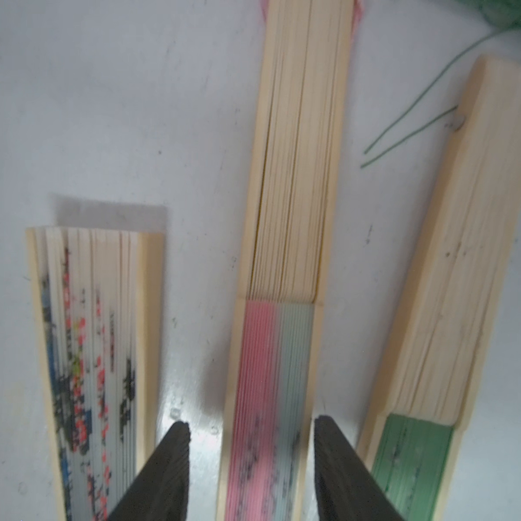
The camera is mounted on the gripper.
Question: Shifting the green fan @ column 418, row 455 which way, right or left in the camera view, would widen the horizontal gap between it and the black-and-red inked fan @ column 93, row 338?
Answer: Right

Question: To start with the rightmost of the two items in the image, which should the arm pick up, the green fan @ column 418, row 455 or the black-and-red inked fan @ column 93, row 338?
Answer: The green fan

